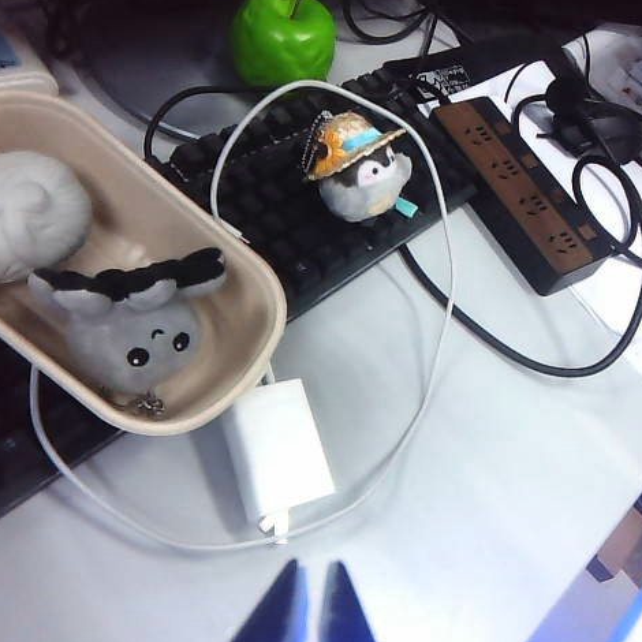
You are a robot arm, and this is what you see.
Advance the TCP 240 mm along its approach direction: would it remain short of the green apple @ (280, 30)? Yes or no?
yes
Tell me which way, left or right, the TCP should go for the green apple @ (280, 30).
left
